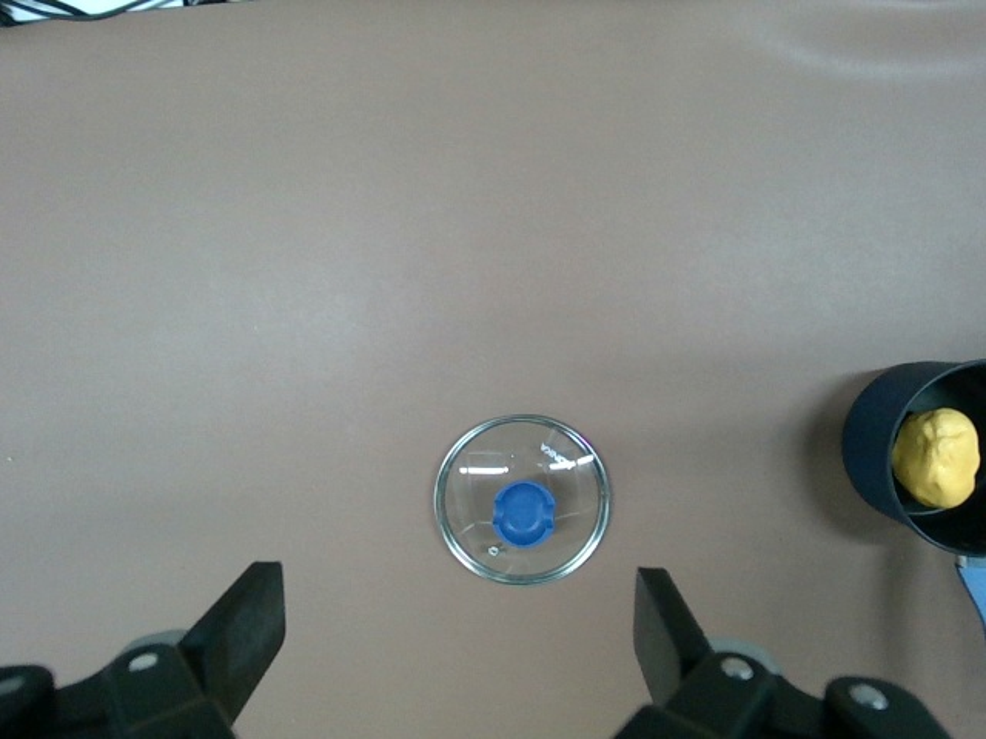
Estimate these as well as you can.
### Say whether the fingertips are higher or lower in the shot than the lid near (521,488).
Lower.

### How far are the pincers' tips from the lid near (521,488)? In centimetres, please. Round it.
Approximately 38cm.

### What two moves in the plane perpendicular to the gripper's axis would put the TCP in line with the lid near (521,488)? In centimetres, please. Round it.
Right: 3cm, down: 7cm.

